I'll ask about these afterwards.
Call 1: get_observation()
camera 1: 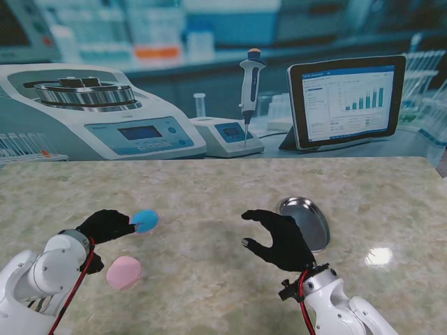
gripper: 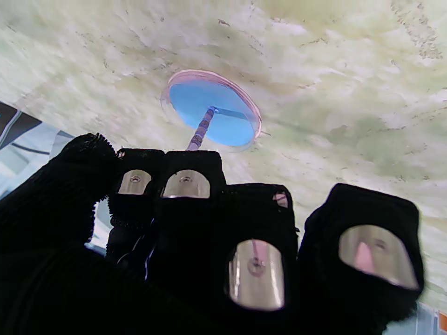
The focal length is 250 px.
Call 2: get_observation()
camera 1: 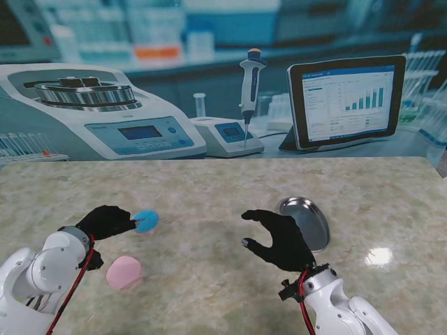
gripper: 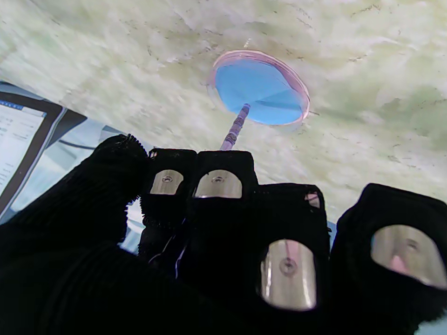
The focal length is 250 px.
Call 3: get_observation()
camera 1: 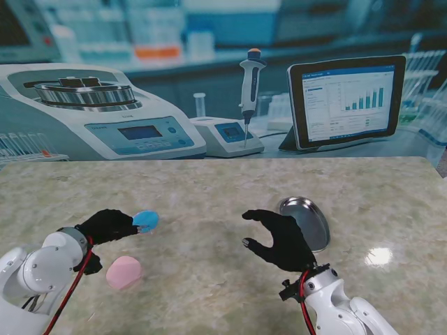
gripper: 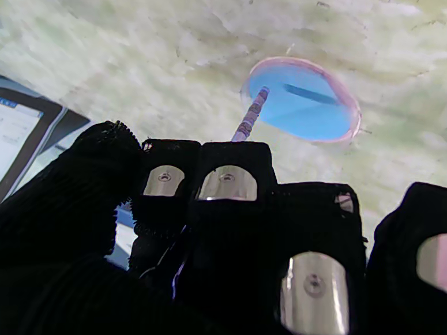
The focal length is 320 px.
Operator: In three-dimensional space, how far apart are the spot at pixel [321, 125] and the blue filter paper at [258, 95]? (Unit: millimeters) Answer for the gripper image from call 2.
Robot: 61
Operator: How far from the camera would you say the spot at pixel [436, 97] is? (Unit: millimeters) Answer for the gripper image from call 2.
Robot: 149
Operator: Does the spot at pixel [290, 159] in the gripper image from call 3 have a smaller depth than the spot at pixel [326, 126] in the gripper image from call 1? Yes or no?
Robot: no
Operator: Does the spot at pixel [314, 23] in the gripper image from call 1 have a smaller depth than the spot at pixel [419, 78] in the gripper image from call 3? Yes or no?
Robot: yes
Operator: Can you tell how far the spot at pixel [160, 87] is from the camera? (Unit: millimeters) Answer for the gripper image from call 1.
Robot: 224
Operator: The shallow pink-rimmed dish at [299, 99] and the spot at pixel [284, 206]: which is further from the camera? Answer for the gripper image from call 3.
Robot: shallow pink-rimmed dish at [299, 99]
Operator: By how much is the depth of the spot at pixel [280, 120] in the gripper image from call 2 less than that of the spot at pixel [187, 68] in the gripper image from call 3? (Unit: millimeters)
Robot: 37
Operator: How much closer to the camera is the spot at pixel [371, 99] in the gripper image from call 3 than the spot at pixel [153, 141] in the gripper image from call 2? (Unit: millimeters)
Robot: 307
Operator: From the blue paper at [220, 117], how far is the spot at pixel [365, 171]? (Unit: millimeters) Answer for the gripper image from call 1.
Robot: 121
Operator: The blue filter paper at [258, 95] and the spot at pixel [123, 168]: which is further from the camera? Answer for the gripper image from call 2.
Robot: blue filter paper at [258, 95]
